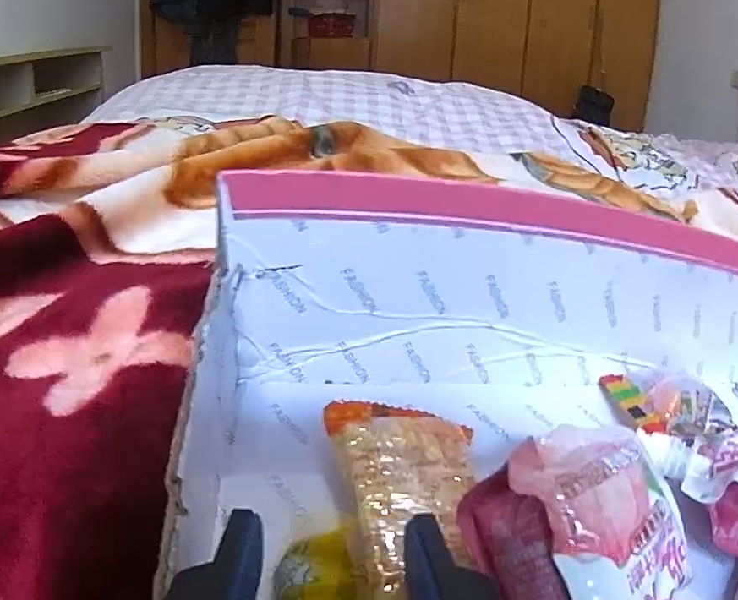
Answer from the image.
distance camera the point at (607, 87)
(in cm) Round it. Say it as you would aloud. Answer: two hundred fifty-eight centimetres
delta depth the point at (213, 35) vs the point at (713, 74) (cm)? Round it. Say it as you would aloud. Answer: seventy-nine centimetres
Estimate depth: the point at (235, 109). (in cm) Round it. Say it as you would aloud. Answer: seventy-five centimetres
